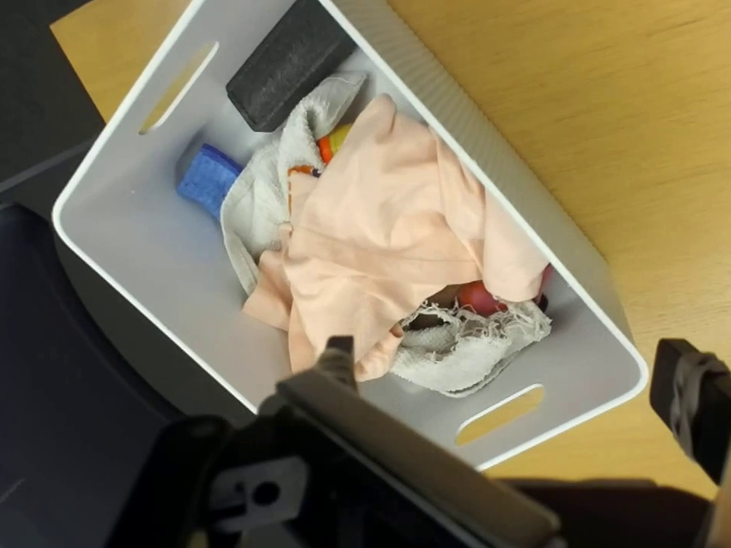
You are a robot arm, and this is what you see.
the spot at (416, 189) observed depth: 0.410m.
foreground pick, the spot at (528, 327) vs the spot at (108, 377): The spot at (528, 327).
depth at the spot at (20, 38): 1.511m.
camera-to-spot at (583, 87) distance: 0.446m.
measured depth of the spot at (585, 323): 0.490m.
